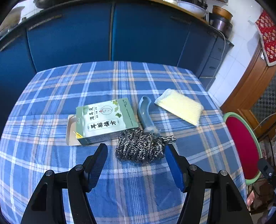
Depth estimate for the blue handle at (145, 114), please. Reply in plain English. About 18cm.
Which object has the greater depth, the spot at (121, 78) or the yellow sponge at (179, 105)? Reply in plain English. Farther: the spot at (121, 78)
Figure out whether the blue plaid tablecloth at (122, 80) or the spot at (99, 35) is nearer the camera. Reply in plain English. The blue plaid tablecloth at (122, 80), I think.
between the green medicine box at (106, 119) and the steel wool scrubber at (140, 146) which is further from camera
Reply in plain English. The green medicine box is more distant.
Is it the case that the spot at (167, 166) is closer to the camera than the spot at (68, 97)? Yes.
Can you tell how far the spot at (202, 166) is from the camera? Reply in plain English. It's roughly 14cm from the lens.
